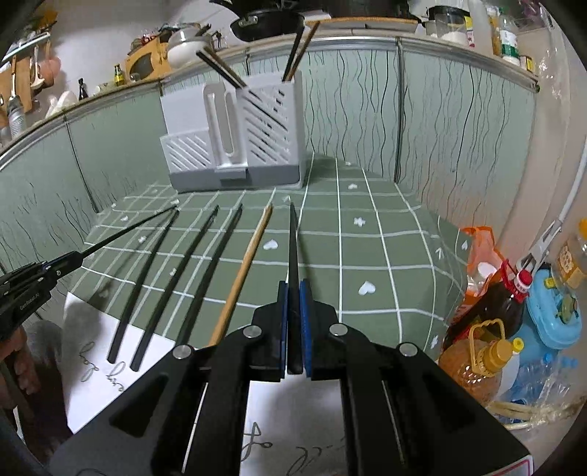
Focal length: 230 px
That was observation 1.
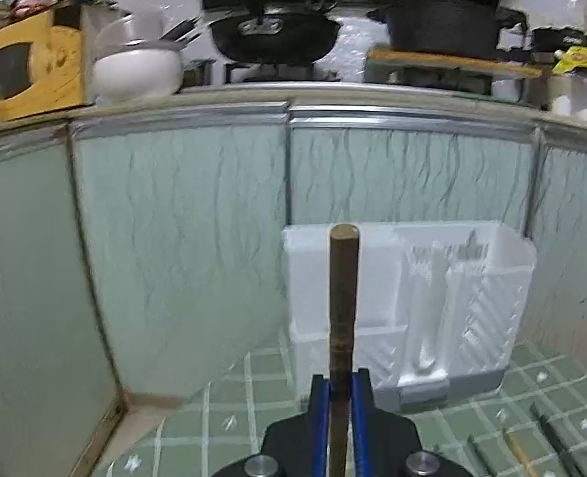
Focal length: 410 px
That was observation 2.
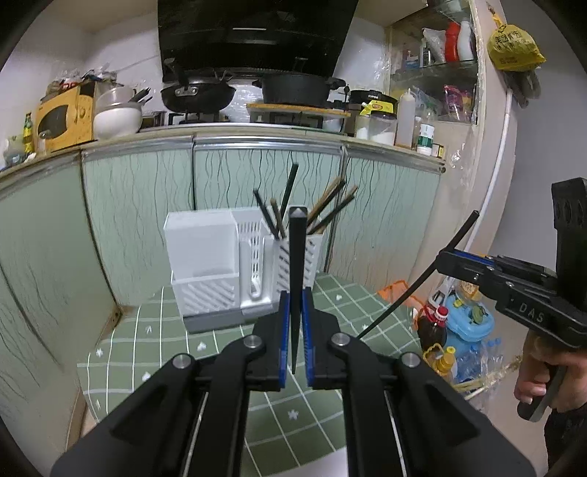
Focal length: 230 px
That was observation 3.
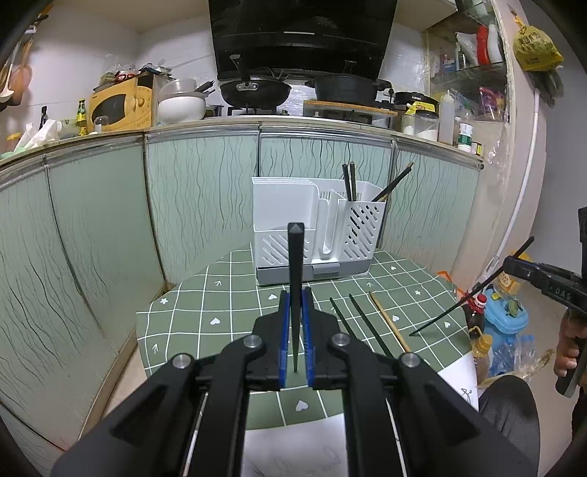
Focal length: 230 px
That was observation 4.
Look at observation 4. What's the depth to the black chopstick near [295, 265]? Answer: It's 10 centimeters away.
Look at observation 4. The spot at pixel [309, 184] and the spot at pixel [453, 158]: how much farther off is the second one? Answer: Something like 28 centimeters.
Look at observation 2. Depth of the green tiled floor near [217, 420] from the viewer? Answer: Depth: 39 centimeters.
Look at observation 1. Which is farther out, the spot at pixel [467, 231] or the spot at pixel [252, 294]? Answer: The spot at pixel [467, 231] lies farther out.
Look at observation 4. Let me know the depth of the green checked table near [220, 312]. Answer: That's 34 centimeters.
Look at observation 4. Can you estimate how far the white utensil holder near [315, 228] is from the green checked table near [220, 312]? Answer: My estimate is 21 centimeters.
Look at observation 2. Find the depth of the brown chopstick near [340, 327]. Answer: Maybe 10 centimeters.
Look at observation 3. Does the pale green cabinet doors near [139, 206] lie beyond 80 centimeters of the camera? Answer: Nope
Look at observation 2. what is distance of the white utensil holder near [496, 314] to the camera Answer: Somewhere near 36 centimeters.
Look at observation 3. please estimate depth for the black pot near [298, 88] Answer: It's roughly 71 centimeters from the lens.
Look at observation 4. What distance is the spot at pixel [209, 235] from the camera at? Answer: It's about 82 centimeters away.
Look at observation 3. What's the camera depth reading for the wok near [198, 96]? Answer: The camera is 64 centimeters from the wok near [198, 96].
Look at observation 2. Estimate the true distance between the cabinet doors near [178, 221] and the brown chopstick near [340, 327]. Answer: 71 centimeters or so.
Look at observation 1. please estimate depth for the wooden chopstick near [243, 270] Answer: 21 centimeters from the camera.
